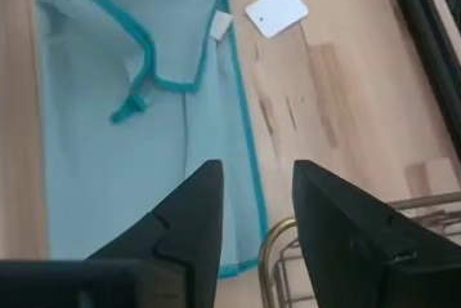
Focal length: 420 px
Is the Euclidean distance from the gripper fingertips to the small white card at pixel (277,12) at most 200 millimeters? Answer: No.
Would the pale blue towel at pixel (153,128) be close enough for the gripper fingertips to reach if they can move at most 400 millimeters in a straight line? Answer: Yes.
